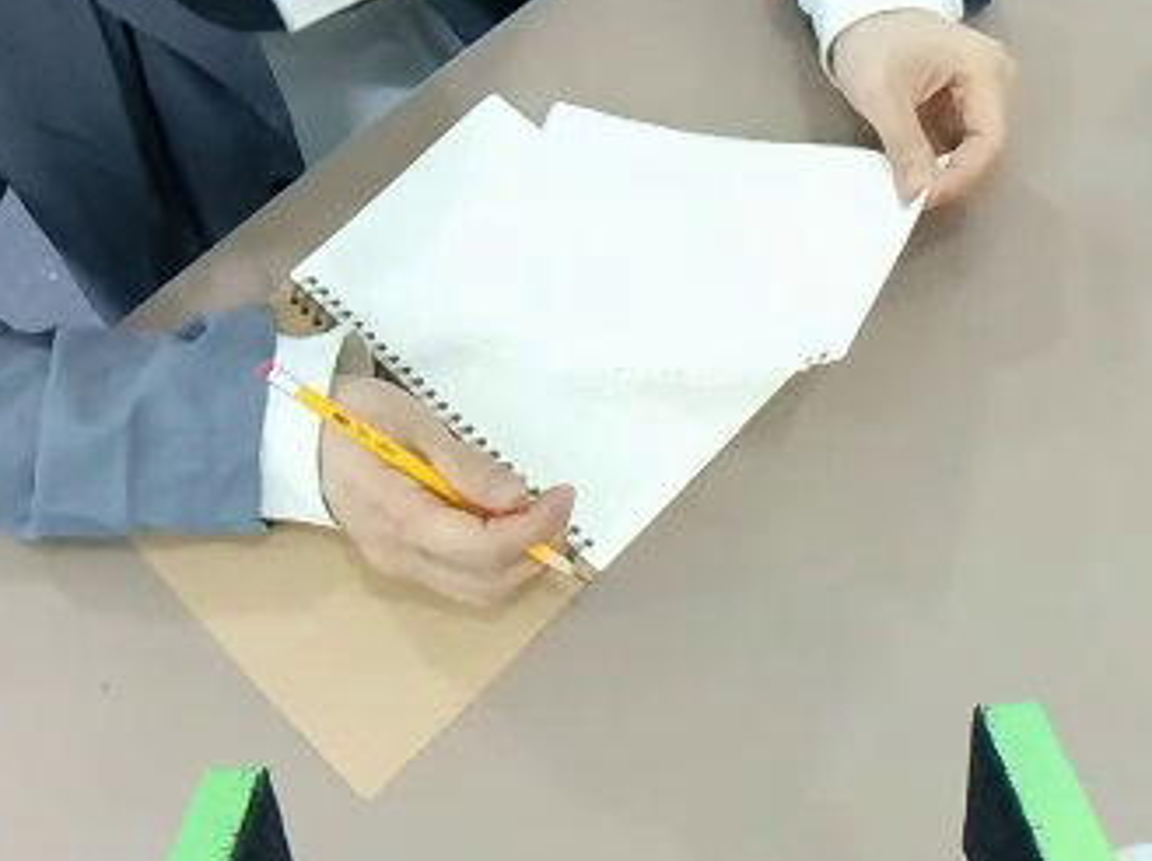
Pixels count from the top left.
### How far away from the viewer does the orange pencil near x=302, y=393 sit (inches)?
20.9 in.

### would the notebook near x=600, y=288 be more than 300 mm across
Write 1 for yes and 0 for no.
0

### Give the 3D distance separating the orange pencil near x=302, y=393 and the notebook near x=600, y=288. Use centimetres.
15.1 cm.

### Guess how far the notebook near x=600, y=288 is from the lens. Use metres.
0.591 m.

